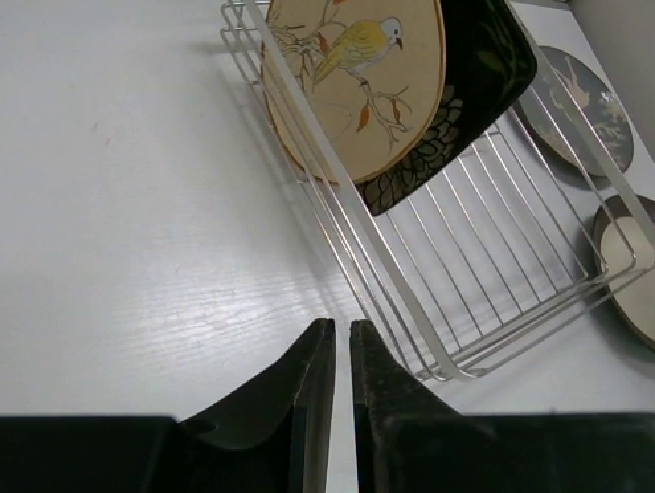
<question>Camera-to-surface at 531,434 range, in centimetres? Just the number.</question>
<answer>3.2</answer>
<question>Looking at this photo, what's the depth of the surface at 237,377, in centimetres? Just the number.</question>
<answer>38.5</answer>
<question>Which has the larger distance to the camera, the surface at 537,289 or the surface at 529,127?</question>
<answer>surface at 529,127</answer>
